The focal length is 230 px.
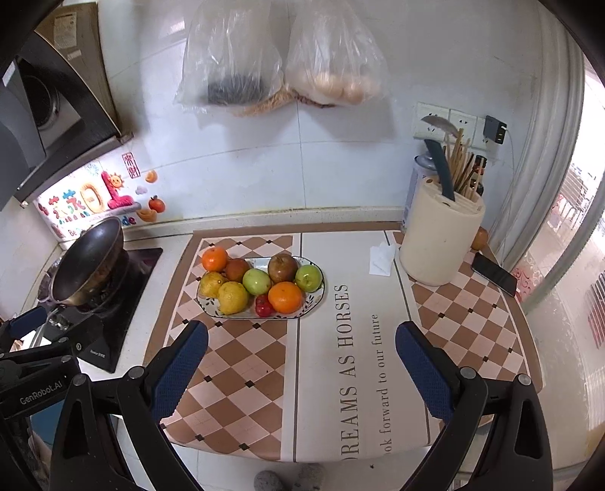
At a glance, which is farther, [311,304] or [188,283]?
[188,283]

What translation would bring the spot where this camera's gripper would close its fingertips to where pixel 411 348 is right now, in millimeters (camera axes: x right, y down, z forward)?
(50, 6, -37)

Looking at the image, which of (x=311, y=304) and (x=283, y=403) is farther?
(x=311, y=304)

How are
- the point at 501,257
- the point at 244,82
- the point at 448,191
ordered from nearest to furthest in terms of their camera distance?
the point at 244,82 < the point at 448,191 < the point at 501,257

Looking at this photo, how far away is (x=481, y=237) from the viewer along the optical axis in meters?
0.49

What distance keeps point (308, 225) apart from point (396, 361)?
16.22 inches

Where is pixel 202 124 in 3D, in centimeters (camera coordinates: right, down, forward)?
(-22.3, -29.8, 43.2)

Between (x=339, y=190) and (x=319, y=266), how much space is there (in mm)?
202

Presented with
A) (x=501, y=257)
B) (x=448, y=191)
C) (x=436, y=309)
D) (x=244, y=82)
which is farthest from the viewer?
(x=501, y=257)

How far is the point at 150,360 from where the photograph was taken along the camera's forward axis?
0.38 meters

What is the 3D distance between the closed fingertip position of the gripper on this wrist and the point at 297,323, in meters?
0.32

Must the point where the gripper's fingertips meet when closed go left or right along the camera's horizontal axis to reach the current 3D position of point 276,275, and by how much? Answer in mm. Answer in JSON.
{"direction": "left", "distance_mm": 48}

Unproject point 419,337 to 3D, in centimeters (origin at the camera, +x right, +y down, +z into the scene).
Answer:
(5.4, 3.7, 9.3)

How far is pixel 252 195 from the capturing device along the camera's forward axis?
0.58 meters

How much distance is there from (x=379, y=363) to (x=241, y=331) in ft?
0.88

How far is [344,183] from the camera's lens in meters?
0.56

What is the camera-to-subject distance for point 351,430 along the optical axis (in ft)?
0.96

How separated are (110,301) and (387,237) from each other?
752 millimetres

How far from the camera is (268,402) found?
33.5 centimetres

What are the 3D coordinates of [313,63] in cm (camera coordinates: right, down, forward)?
(2.0, -31.0, 28.0)

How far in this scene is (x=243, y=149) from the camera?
0.49 metres

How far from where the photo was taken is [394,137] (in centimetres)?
45.4

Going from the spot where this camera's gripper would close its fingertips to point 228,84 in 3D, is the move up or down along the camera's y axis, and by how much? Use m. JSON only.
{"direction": "up", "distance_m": 0.311}

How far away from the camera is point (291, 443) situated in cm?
28.2

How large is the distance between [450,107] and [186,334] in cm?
61.7

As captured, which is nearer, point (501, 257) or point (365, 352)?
point (365, 352)

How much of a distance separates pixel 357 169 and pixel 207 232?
45.3 centimetres
